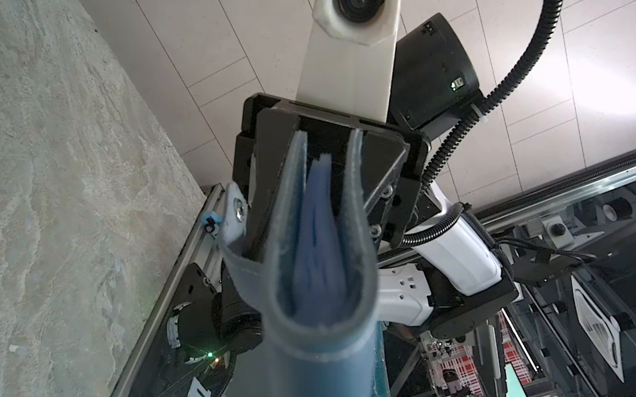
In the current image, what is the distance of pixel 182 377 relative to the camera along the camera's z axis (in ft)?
1.493

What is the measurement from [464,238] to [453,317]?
10.4 centimetres

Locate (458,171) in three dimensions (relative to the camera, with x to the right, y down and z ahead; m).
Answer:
(0.284, -0.051, 0.758)

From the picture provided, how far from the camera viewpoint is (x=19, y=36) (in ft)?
1.360

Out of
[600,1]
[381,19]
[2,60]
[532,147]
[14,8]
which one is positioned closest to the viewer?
[381,19]

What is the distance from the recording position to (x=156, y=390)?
1.372 ft

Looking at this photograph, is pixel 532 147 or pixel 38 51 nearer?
pixel 38 51

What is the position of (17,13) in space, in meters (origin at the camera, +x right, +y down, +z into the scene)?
(-0.347, -0.200, 0.422)

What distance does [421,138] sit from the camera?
0.658 feet

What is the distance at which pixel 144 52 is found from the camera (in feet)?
2.082

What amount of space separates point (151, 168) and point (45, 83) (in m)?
0.172

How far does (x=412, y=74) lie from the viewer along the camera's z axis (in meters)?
0.249

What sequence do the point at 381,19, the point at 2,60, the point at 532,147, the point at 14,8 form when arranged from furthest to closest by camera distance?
the point at 532,147, the point at 14,8, the point at 2,60, the point at 381,19

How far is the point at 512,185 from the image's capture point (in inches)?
30.43

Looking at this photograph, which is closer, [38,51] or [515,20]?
[38,51]

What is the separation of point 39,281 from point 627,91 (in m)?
0.921

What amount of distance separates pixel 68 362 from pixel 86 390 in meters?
0.031

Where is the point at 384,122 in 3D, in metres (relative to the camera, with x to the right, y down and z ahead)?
(0.035, -0.038, 0.200)

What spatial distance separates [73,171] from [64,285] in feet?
0.408

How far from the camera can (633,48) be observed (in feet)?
2.093

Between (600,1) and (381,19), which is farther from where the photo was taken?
(600,1)

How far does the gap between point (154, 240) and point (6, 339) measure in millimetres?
219

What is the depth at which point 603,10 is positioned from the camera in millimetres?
608
